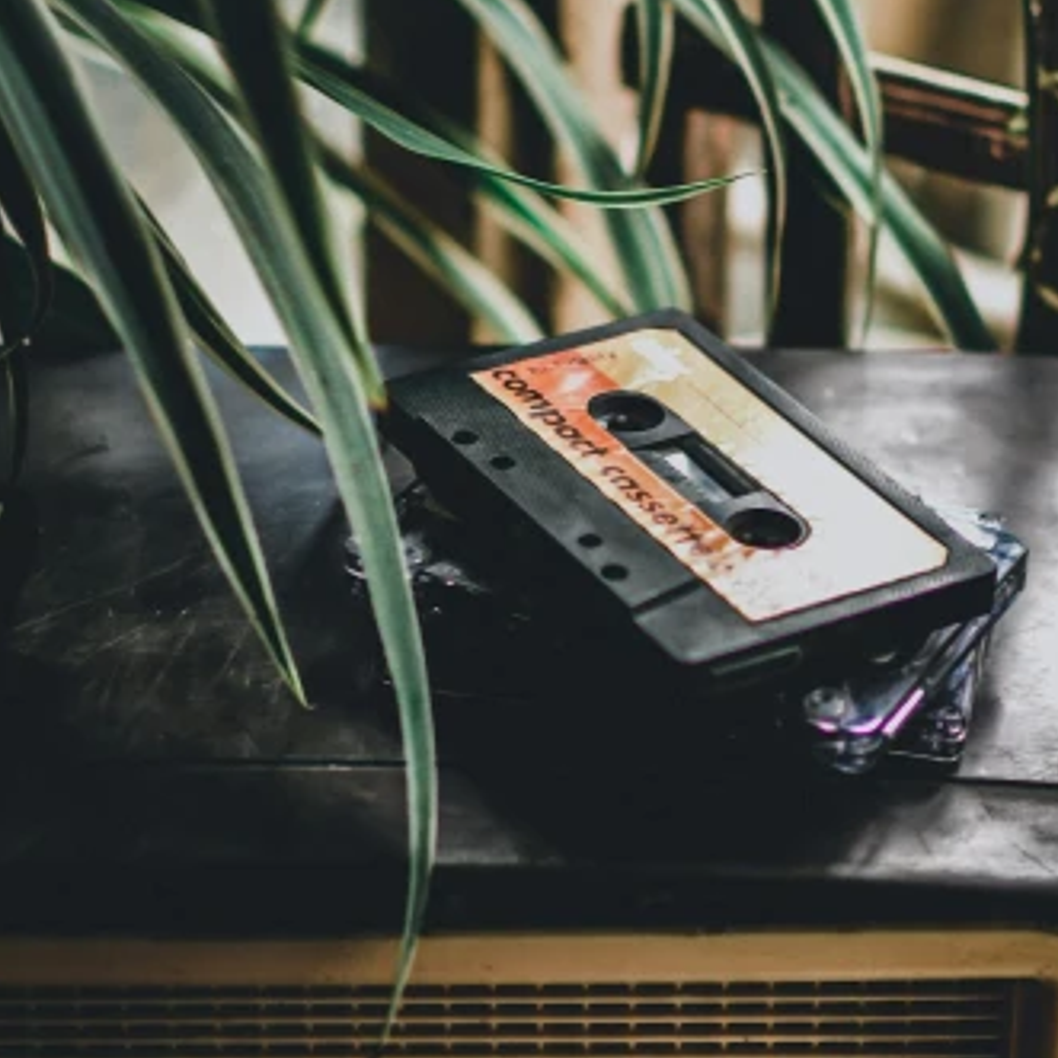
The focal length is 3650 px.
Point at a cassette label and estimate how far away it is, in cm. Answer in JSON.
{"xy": [714, 474], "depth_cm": 65.5}
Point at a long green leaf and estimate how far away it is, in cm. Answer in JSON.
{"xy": [318, 378], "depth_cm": 57.7}
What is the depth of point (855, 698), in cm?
63.0
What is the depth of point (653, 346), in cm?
69.9
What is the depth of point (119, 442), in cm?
72.5
